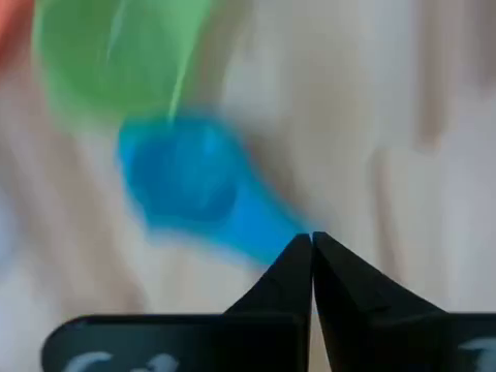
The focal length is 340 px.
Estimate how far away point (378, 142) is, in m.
0.198
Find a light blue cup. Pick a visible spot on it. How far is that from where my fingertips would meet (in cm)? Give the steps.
Where the fingertips would meet: pixel (310, 247), depth ≈ 11.0 cm
Light blue cup: pixel (198, 191), depth ≈ 19.2 cm
Ahead = object depth - fingertip depth = 19.2 - 11.0 = 8.2 cm
Right of the fingertips ≈ -5.6 cm
Down from the fingertips ≈ -1.8 cm
Total distance = √(ahead² + right² + down²) = √(8.2² + (-5.6)² + (-1.8)²) = 10.1 cm
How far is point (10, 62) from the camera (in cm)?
19.8
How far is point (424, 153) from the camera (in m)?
0.199
